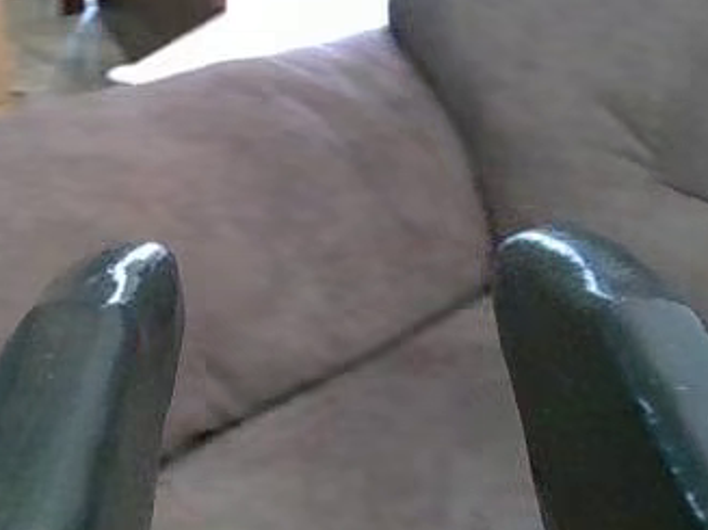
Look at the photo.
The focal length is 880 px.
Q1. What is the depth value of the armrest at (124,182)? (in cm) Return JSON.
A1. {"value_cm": 54.8}

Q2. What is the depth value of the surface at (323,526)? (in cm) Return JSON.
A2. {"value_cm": 50.1}

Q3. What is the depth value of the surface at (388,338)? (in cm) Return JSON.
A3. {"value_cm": 64.7}

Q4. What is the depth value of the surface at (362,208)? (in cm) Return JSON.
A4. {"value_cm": 64.6}

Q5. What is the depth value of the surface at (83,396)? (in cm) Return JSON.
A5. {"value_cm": 6.6}

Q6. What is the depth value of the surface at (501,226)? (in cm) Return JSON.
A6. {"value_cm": 71.4}

